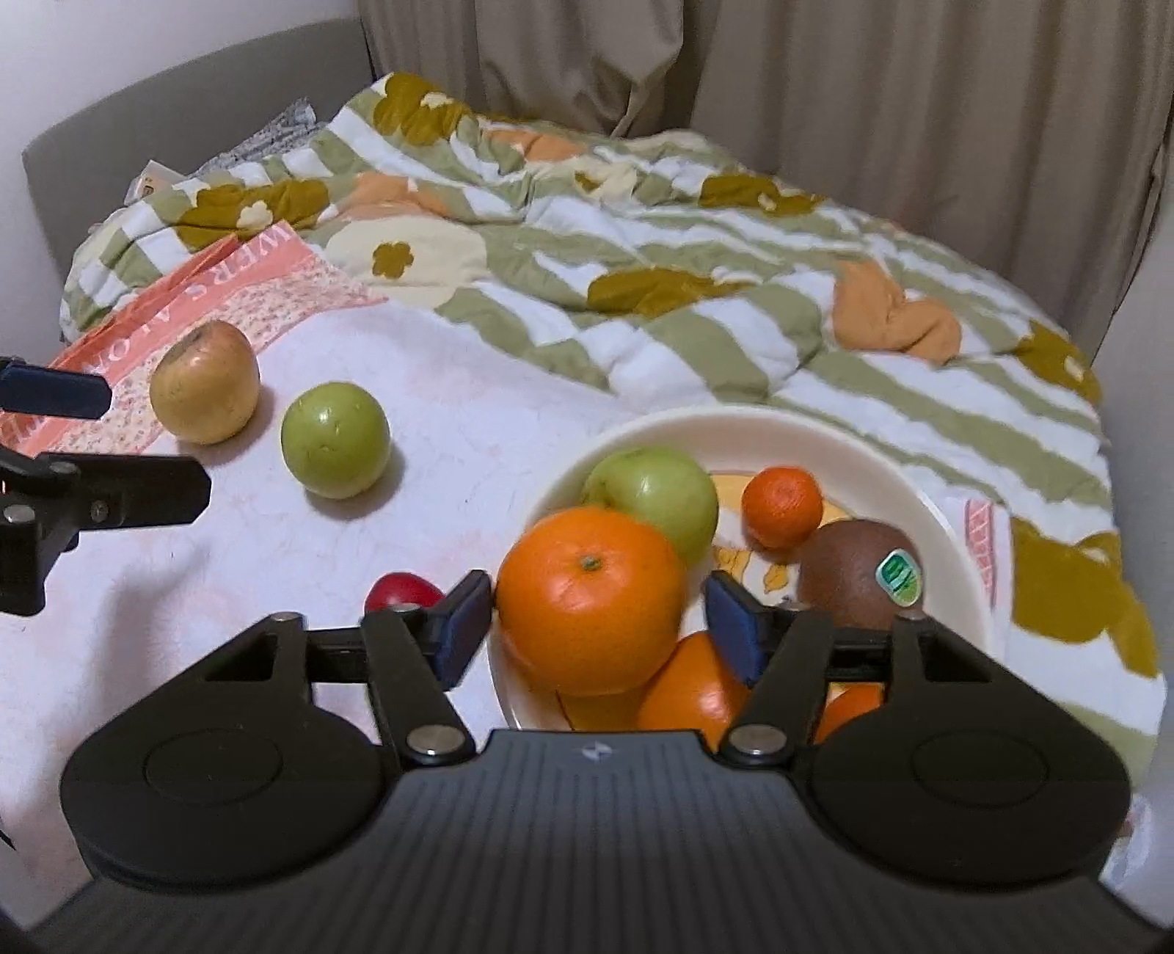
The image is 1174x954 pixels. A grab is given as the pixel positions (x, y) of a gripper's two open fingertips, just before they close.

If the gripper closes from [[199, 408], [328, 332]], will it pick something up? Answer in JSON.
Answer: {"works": false, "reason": "finger_hits_object"}

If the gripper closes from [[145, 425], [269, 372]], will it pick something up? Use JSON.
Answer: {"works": true}

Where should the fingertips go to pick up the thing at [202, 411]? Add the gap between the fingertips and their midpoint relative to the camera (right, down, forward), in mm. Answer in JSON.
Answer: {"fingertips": [[147, 431], [268, 349]], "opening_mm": 90, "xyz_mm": [-223, -36, 258]}

